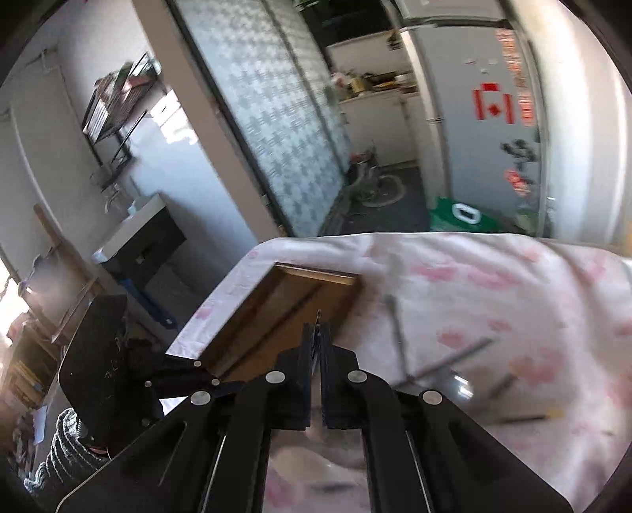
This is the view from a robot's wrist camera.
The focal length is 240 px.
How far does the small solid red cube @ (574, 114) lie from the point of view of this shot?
I don't see the small solid red cube anywhere in the frame.

depth of point (273, 177)
101.0 cm

In this picture, how far from the camera is the table @ (493, 277)?
26.9 cm

